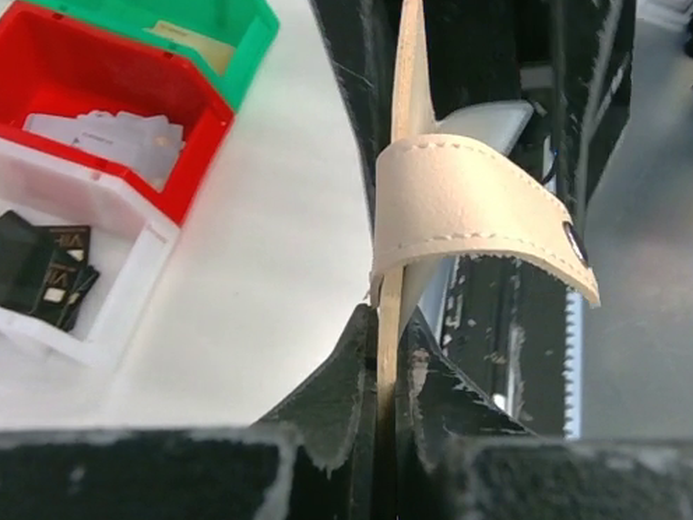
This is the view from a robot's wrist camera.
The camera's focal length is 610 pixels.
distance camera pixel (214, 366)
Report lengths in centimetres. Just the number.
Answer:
47.1
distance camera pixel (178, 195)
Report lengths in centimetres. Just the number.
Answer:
48.0
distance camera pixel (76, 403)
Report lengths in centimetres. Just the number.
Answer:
44.4
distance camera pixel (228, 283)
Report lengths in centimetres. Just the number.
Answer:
50.1
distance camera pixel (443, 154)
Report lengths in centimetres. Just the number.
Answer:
10.2
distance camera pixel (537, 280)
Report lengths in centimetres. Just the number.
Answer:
55.1
